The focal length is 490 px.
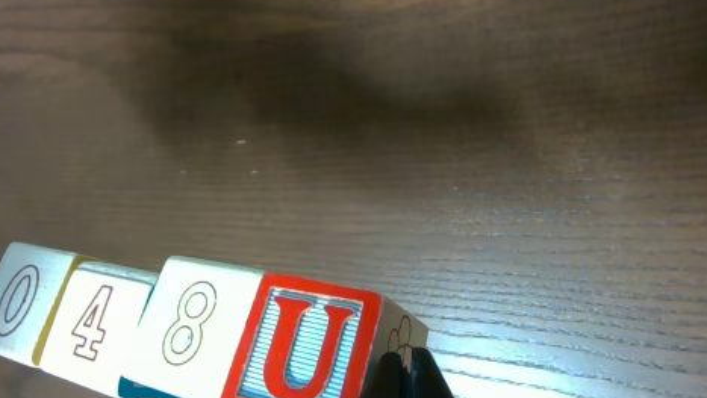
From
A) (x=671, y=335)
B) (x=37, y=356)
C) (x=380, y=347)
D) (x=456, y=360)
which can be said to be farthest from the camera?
(x=456, y=360)

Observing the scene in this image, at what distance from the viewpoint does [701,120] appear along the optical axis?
162 millimetres

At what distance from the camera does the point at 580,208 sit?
0.596ft

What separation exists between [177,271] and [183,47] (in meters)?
0.197

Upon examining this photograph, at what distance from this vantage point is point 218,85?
26.7 cm

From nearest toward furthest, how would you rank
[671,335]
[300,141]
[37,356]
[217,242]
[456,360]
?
[37,356]
[671,335]
[456,360]
[300,141]
[217,242]

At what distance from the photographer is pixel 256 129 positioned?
0.256 m

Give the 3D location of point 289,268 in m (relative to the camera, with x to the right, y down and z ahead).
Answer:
(-0.031, 0.035, 0.247)

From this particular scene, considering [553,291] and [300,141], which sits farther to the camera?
[300,141]

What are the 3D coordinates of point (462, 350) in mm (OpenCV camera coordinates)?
(47, 65, 205)

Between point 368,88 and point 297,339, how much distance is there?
5.94 inches

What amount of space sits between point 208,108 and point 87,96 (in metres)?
0.101

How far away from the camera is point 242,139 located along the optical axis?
260mm

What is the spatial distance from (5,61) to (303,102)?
25.0cm

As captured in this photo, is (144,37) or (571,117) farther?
(144,37)

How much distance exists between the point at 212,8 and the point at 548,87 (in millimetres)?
180

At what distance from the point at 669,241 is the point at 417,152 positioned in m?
0.104

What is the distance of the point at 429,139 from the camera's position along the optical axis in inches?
8.30

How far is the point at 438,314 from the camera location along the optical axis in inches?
8.27

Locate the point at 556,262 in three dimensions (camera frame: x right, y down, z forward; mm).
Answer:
(80, 25, 186)

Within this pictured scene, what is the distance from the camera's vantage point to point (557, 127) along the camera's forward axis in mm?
185

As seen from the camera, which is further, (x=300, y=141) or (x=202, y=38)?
(x=202, y=38)

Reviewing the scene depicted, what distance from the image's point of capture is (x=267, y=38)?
25.2 centimetres
